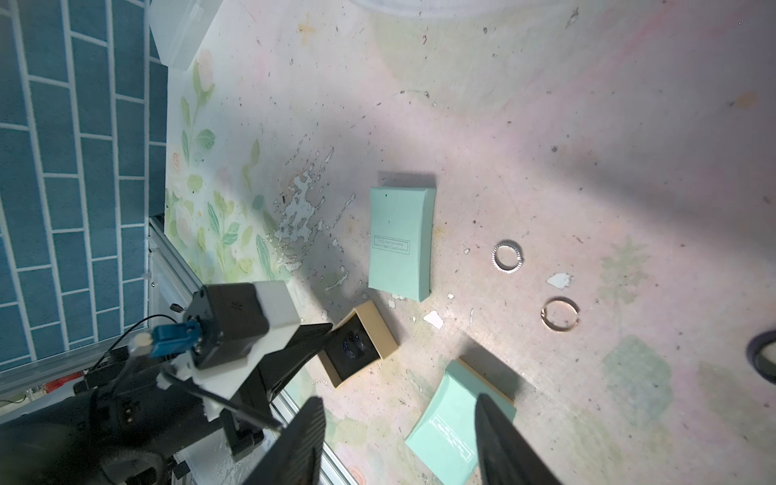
Query: Is the mint-green box near [400, 207] less than 240 mm from where the fingers end? (yes/no)
Result: Yes
